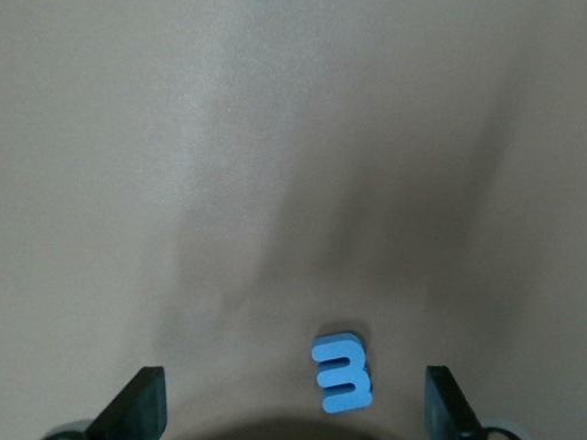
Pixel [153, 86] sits 0.190 m from the camera.
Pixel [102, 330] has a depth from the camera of 0.212 m.
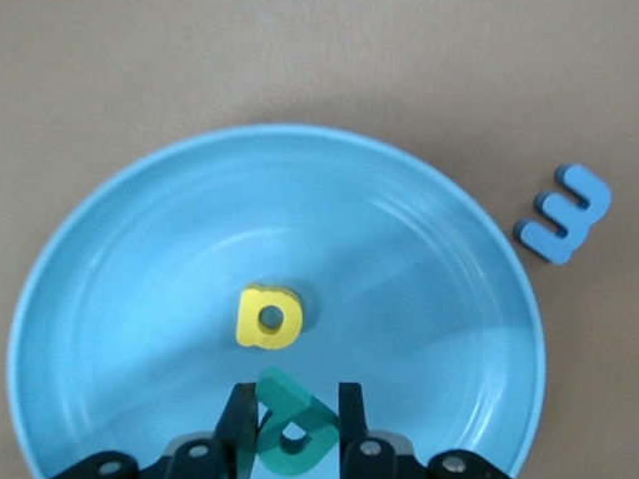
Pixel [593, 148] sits 0.190 m from the camera.
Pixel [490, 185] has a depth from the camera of 0.192 m.
